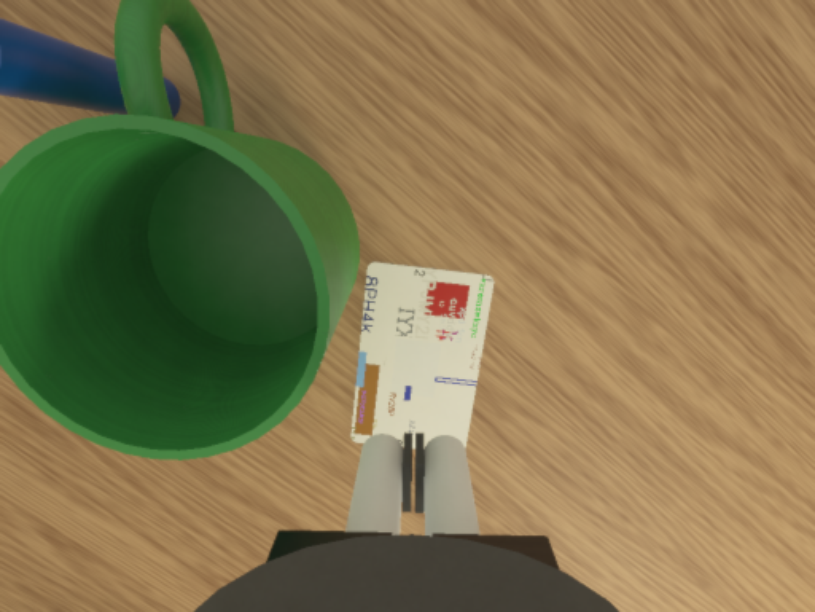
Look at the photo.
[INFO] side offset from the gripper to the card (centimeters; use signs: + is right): 0.2
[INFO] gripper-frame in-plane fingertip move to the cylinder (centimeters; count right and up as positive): [-8.8, 9.9]
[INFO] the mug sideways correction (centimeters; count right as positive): -10.1
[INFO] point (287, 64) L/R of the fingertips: left
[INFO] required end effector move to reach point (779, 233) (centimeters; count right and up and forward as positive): [15.1, 5.1, 8.7]
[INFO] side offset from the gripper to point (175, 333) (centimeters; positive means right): -9.5
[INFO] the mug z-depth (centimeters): 20.2
